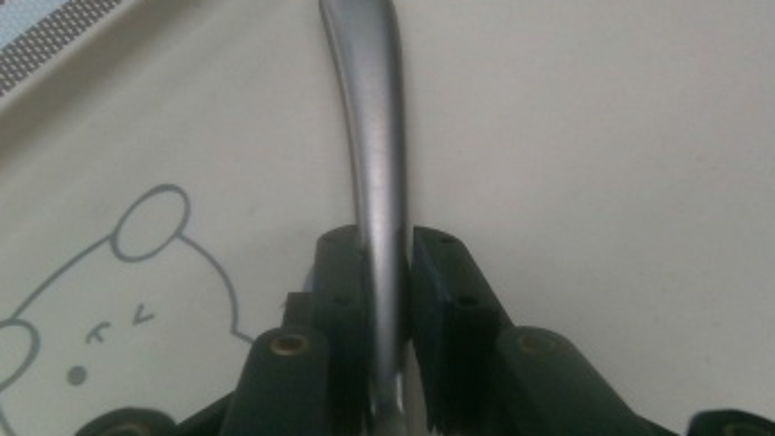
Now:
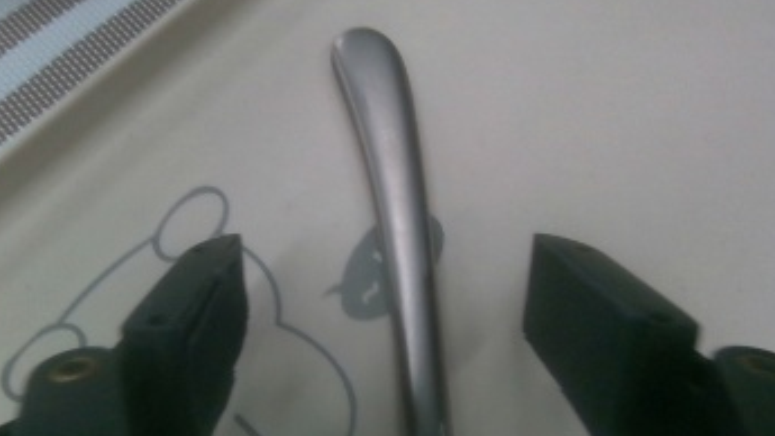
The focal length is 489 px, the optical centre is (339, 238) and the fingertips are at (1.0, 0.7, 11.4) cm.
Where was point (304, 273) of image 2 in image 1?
[263, 281]
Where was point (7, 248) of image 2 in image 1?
out of view
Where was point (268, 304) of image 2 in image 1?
[225, 312]
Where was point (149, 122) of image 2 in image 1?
[114, 111]
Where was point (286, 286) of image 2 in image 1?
[244, 295]
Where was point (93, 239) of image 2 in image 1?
[49, 234]
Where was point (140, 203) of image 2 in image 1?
[99, 198]
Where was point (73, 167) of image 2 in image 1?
[32, 156]
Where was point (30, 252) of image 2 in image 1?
out of view
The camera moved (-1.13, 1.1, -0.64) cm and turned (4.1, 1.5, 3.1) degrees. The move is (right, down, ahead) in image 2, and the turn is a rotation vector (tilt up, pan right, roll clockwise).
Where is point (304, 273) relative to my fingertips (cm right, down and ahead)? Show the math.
In image 1: (263, 281)
Lens distortion: small
Without the rotation = (263, 281) rotated by (-4.1, -1.5, -3.1) degrees = (252, 321)
Shift in x = 252 - 304 = -52 px
Pixels from centre = 252 - 339 = -87 px
Depth = (focal length * move right - pixels from centre * move ahead) / shift = (489 * (-1.13) - (-87) * (-0.64)) / (-52) = (-552.57 - 55.68) / (-52) = -608.25 / (-52) = 11.7 cm
Right of the camera = (x - centre x) * depth / focal length = (304 - 339) * 11.7 / 489 = -0.8 cm
Down from the camera = (y - centre y) * depth / focal length = (273 - 238) * 11.7 / 489 = 0.8 cm
Offset = (right, down, depth) - fingertips = (-0.8, 0.8, 11.7) - (1.0, 0.7, 11.4) = (-1.8, 0.1, 0.3) cm
Between the fingers? yes
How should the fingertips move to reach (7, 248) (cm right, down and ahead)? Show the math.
In image 1: out of view, so can't triangulate
Estimated depth: about 12.1 cm
Right of the camera = (x - centre x) * depth / focal length = (7 - 339) * 12.1 / 489 = -8.2 cm
Down from the camera = (y - centre y) * depth / focal length = (248 - 238) * 12.1 / 489 = 0.2 cm
Offset = (right, down, depth) - fingertips = (-8.2, 0.2, 12.1) - (1.0, 0.7, 11.4) = (-9.2, -0.5, 0.7) cm
Between the fingers? no
